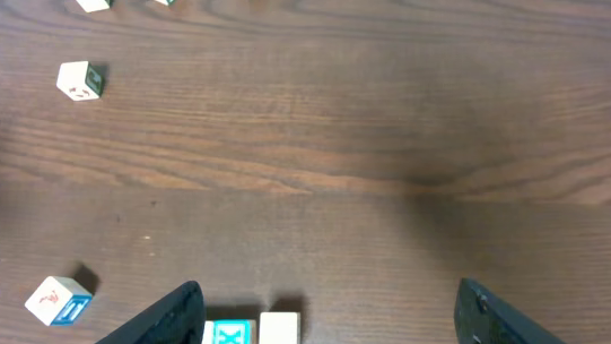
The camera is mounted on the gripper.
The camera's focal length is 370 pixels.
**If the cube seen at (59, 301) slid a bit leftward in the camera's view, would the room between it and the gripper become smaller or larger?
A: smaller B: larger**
B

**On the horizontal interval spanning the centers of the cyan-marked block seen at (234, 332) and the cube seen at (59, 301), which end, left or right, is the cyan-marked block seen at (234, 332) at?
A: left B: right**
B

